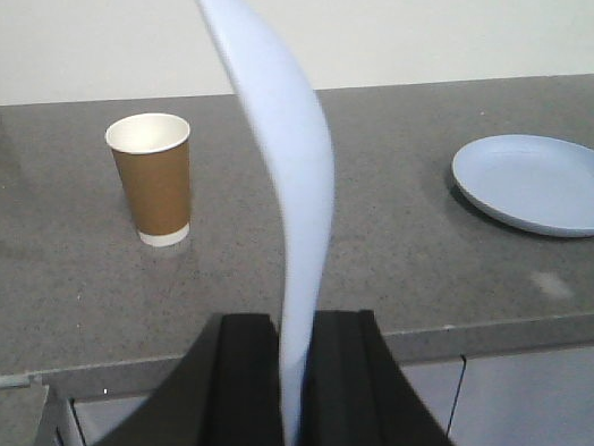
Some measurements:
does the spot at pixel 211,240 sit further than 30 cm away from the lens yes
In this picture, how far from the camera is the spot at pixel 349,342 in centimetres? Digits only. 10.8
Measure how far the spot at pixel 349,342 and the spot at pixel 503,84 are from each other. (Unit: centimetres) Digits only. 103.9
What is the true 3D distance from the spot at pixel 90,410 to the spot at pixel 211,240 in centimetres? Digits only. 21.6
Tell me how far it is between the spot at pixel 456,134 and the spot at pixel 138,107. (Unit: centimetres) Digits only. 52.5
